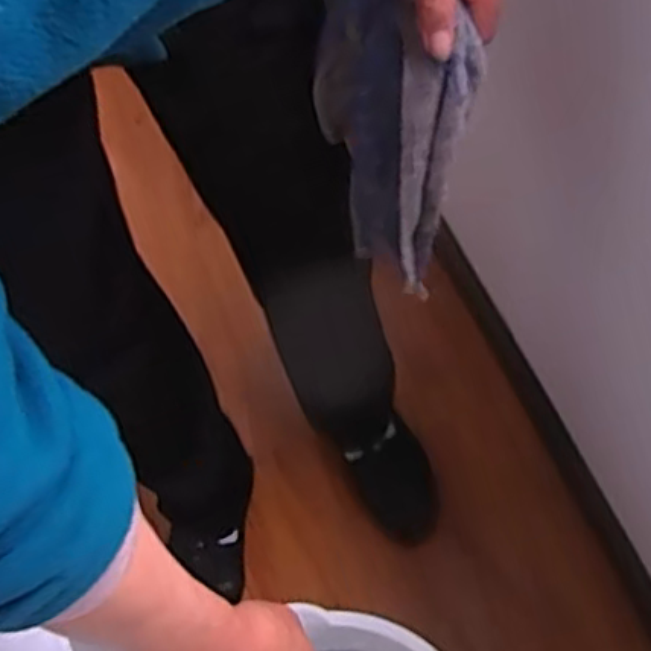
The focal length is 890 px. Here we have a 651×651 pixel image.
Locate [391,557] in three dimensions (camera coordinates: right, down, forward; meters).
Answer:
(0.081, 0.283, 1.043)

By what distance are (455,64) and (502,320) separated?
0.564 m

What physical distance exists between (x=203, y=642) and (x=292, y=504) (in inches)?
24.19

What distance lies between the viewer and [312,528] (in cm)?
105.0

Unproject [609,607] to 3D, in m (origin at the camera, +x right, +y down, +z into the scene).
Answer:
(0.321, 0.320, 0.957)

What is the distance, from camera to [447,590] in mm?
1019

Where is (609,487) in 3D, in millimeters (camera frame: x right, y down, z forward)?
(302, 174, 918)

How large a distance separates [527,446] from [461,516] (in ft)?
0.383

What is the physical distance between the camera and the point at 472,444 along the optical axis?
1.081 metres

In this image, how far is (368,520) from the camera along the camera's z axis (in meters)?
1.061

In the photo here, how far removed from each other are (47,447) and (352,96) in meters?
0.351

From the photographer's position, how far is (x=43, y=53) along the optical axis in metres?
0.250

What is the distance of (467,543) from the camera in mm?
1039

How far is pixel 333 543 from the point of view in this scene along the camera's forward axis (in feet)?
3.427

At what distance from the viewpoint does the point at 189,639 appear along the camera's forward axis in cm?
43.9

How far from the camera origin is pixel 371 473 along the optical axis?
102.3 cm

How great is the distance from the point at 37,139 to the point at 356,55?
21.6 cm
